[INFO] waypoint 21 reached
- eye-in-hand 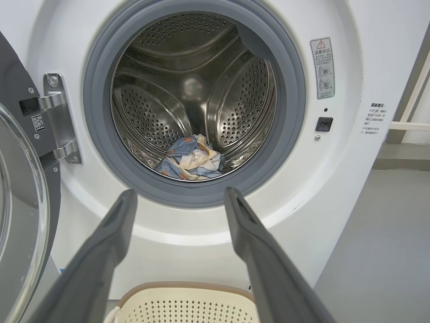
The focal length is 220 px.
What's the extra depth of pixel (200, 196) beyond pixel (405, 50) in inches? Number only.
4.2
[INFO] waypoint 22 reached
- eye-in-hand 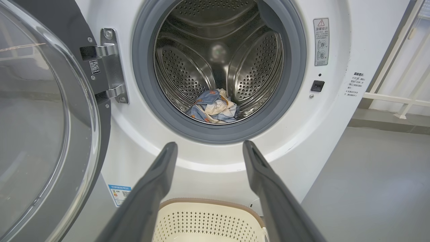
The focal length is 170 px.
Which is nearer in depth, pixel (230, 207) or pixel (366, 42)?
pixel (366, 42)
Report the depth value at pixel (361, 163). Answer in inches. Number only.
31.9
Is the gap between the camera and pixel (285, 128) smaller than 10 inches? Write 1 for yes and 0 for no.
0
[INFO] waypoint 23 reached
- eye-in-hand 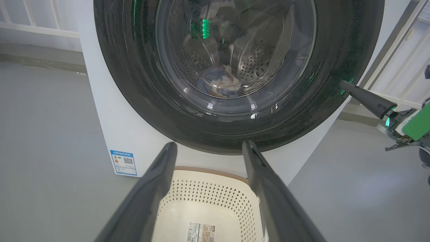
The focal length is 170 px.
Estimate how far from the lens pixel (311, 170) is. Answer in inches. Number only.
27.6
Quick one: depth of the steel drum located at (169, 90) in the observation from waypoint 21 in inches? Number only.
23.5
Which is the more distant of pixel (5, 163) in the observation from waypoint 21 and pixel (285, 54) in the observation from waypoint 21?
pixel (285, 54) in the observation from waypoint 21
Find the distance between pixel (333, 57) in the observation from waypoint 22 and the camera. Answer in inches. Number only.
11.0
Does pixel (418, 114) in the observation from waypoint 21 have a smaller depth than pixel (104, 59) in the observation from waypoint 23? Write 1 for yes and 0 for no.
0
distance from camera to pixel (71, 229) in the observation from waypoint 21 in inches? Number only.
14.4
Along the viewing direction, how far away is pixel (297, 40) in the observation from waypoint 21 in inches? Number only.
10.9
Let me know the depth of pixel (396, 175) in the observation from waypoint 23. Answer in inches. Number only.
29.8
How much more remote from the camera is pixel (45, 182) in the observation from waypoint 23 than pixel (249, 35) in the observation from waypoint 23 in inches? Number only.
6.3
